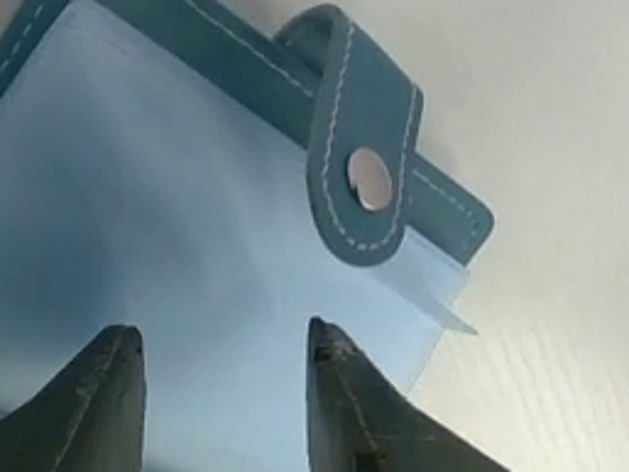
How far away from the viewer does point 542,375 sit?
23.9cm

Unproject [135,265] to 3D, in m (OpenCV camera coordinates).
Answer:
(-0.030, 0.005, 0.157)

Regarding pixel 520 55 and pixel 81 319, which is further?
pixel 520 55

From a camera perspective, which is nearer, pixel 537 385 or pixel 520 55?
pixel 520 55

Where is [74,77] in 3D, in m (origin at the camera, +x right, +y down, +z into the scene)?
(-0.038, -0.025, 0.147)

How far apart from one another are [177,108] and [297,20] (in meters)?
0.031

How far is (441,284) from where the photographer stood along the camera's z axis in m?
0.198

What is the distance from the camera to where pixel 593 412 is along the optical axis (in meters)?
0.255

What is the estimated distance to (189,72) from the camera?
0.512 feet

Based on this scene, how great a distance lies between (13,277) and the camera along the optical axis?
0.148 m

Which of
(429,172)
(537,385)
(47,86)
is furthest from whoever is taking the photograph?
(537,385)

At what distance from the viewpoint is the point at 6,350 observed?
0.491ft

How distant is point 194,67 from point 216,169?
1.7cm

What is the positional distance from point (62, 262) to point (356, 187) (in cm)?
4.9

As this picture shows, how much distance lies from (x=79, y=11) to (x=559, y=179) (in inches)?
5.03

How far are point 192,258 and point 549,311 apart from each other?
10.8cm

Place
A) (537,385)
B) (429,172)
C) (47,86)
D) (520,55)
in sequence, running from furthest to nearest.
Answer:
(537,385), (520,55), (429,172), (47,86)

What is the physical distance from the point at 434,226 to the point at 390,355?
27 mm

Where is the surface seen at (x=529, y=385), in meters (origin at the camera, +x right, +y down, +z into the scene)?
(0.051, 0.036, 0.238)

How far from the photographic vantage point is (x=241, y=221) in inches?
6.49

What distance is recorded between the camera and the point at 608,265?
0.811 ft

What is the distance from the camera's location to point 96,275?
0.154 metres
